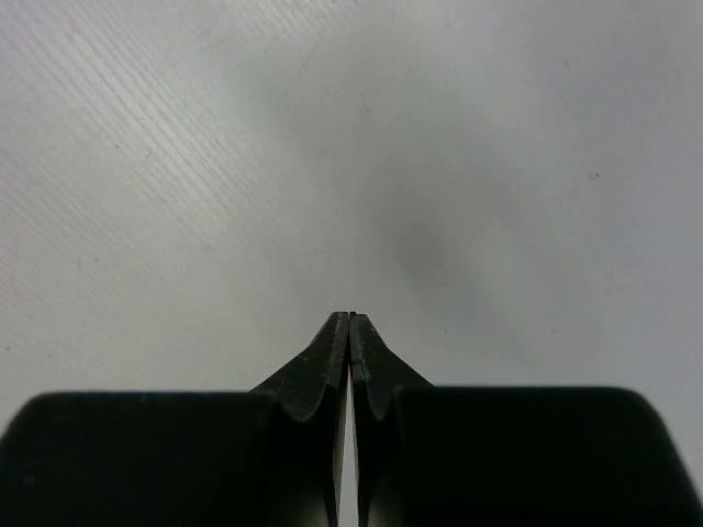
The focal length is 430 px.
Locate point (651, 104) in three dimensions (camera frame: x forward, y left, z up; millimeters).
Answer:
(187, -133, 69)

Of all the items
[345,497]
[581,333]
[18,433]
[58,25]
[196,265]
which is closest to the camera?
[18,433]

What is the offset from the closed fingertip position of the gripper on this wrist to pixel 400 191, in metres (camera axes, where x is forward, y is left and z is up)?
(0.048, -0.024, 0.053)

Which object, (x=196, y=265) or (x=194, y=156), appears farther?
(x=196, y=265)

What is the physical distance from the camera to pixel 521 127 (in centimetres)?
18.8

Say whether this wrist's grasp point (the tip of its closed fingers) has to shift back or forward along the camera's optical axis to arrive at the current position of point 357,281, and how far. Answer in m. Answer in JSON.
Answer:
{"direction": "forward", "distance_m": 0.066}

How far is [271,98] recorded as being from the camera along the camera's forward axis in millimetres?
178

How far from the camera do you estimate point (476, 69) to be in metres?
0.178

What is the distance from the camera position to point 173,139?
183 millimetres

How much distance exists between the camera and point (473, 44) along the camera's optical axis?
0.570 ft

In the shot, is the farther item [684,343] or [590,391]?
[684,343]

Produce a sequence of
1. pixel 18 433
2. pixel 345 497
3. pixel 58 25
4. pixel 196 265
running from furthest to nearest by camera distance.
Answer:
pixel 196 265 → pixel 58 25 → pixel 345 497 → pixel 18 433

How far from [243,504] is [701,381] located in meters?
0.315

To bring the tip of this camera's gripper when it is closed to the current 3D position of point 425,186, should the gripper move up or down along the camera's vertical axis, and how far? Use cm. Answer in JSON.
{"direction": "up", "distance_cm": 5.5}

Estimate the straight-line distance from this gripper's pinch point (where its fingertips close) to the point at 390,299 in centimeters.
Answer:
7.4

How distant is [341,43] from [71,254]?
155mm

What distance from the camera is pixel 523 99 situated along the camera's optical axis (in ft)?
0.601

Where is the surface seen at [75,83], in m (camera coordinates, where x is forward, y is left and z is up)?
(0.172, 0.110, 0.072)

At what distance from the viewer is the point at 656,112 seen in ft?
0.618

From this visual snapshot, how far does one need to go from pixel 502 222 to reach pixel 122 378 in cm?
21.3

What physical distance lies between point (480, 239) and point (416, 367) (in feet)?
0.259

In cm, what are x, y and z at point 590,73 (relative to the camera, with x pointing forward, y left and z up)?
(18.0, -10.2, 8.0)

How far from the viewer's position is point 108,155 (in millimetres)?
184

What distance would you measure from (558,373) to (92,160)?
0.261 m

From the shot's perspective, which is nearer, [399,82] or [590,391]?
[590,391]

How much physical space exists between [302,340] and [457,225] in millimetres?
98

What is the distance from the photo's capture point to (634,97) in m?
0.185
